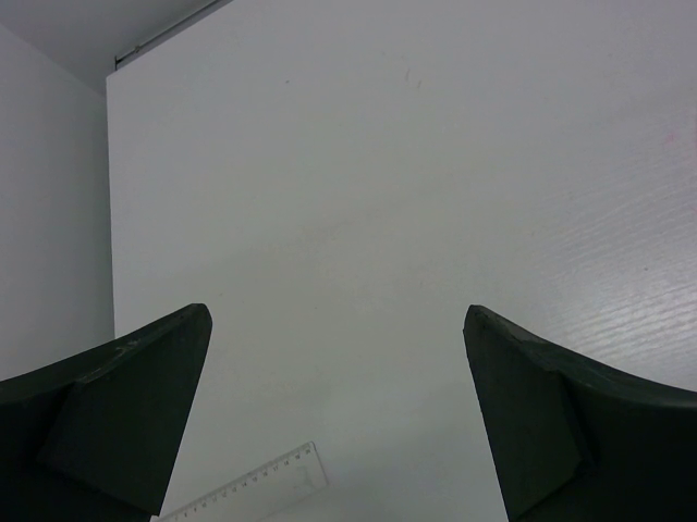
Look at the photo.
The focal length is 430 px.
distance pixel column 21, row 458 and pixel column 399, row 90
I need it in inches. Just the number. 14.7
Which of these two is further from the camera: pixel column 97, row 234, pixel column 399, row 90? pixel column 97, row 234
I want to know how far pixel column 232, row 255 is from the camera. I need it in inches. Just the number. 15.4
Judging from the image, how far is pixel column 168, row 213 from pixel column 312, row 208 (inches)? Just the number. 6.5
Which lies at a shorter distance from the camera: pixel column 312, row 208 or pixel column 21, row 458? pixel column 21, row 458
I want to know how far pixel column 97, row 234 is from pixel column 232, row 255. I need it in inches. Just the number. 11.0
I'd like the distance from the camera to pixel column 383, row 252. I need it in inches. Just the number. 13.3
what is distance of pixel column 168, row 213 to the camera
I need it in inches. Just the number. 17.1
